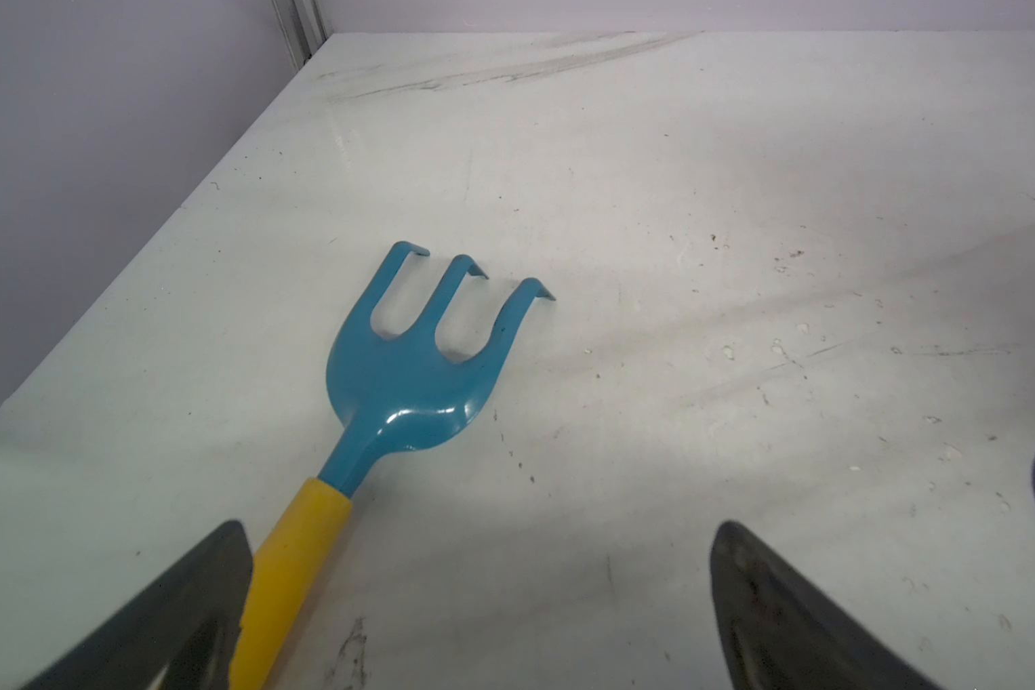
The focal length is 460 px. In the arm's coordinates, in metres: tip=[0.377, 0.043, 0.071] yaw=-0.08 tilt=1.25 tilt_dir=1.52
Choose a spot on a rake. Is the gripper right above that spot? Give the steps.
Rake: at (407, 369)
Where the gripper would land: (503, 610)
Error right in the picture ≈ -0.031 m
Error up in the picture ≈ 0.065 m
Picture right, in the arm's axes = (cos(yaw), sin(yaw)) = (cos(-0.08), sin(-0.08)) = (0.997, -0.080)
Picture up, in the arm's axes = (-sin(yaw), cos(yaw)) = (0.080, 0.997)
Move = error right × picture right + error up × picture up = -0.031 × (0.997, -0.080) + 0.065 × (0.080, 0.997) = (-0.026, 0.067) m
New position = tip + move = (0.377, 0.043) + (-0.026, 0.067) = (0.351, 0.110) m
Length of the move = √((-0.026)² + 0.067²) = 0.072 m
Lined up (within 0.02 m)? 0.072 ≥ 0.02, so no
